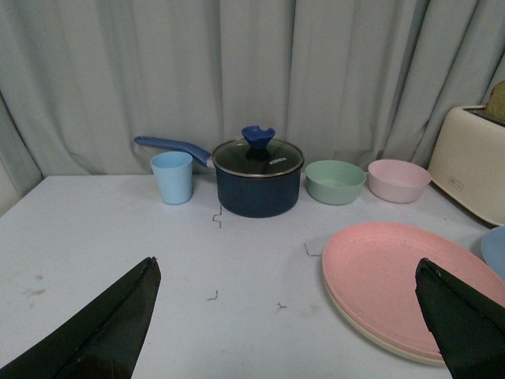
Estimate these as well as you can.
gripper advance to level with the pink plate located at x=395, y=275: 24.2 cm.
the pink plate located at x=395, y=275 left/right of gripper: Right.
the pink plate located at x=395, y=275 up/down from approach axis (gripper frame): 24.6 cm down.
